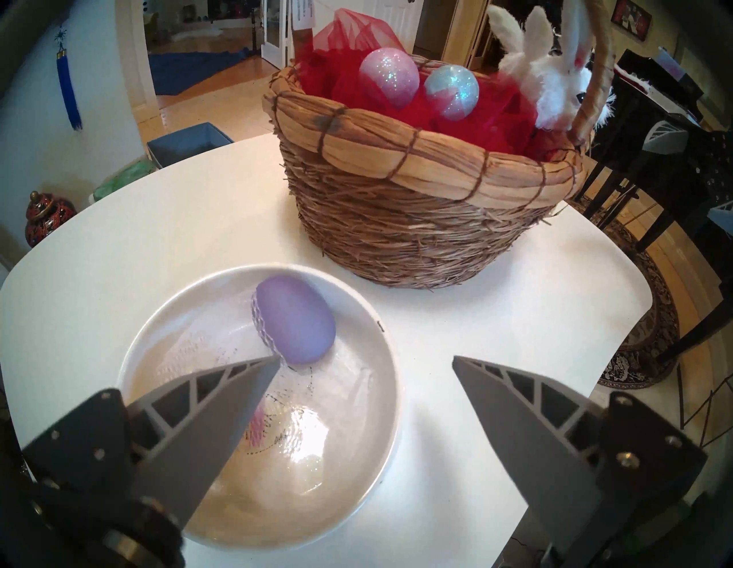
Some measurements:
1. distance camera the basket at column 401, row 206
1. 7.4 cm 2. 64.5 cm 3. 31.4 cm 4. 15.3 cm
4
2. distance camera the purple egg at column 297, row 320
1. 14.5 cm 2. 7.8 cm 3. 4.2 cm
1
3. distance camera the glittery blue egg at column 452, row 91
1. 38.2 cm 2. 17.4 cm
2
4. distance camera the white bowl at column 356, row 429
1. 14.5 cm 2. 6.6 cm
1
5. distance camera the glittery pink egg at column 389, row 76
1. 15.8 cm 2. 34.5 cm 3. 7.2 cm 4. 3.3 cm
1
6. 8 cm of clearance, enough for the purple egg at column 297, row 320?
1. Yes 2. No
1
